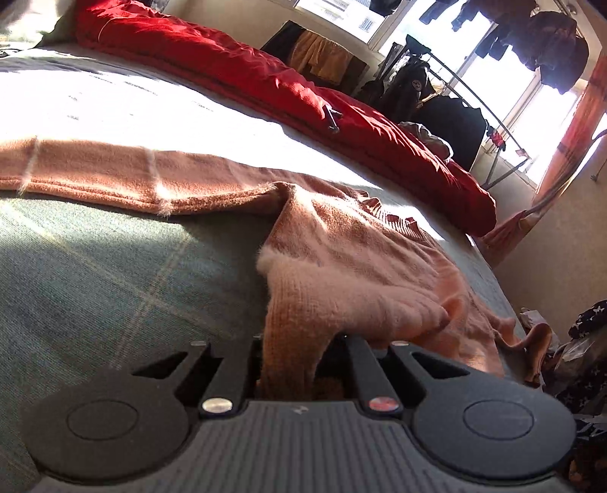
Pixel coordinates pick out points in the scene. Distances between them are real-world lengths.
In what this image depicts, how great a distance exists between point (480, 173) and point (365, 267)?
109.39 inches

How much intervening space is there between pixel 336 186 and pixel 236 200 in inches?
10.33

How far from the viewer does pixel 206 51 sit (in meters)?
0.609

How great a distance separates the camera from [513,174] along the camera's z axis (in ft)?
6.305

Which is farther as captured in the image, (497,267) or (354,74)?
(497,267)

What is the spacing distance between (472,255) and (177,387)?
3.161 feet

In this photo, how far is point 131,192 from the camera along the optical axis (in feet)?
0.726

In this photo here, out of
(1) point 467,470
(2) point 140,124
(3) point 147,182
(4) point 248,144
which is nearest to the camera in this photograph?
(1) point 467,470

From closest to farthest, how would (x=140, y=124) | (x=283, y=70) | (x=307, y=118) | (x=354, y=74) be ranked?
(x=140, y=124), (x=307, y=118), (x=283, y=70), (x=354, y=74)

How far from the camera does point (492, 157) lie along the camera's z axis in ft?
7.319

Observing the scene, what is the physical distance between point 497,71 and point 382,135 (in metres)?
2.541

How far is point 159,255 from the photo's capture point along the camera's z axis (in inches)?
8.02

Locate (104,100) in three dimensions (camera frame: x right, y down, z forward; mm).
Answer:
(-319, -254, 326)

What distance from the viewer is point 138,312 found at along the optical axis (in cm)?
16.1

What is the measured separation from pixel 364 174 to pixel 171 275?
0.611 m

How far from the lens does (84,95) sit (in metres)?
0.306

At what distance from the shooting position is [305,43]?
1.397 metres

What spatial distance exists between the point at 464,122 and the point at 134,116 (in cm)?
204.5

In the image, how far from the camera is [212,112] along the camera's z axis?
500 mm

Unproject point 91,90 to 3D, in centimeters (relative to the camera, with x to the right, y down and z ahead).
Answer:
(-36.6, -29.0, 32.8)

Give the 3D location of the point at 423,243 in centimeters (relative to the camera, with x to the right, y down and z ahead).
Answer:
(24.8, -2.6, 53.2)

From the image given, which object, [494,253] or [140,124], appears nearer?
[140,124]

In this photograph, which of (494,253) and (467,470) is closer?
(467,470)
